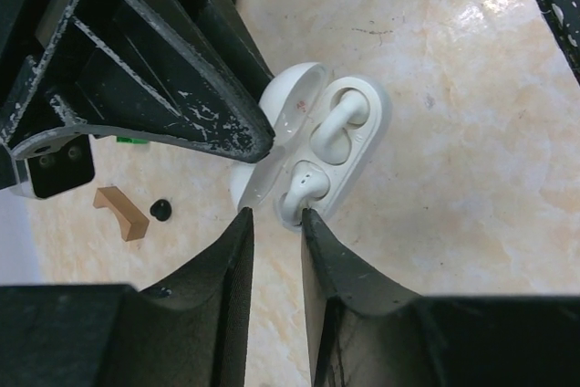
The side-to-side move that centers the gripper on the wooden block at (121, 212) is 177 mm to the left.
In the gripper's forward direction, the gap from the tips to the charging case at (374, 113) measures 17 mm.
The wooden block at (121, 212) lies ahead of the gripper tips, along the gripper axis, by 167 mm.
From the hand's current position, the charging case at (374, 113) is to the right.
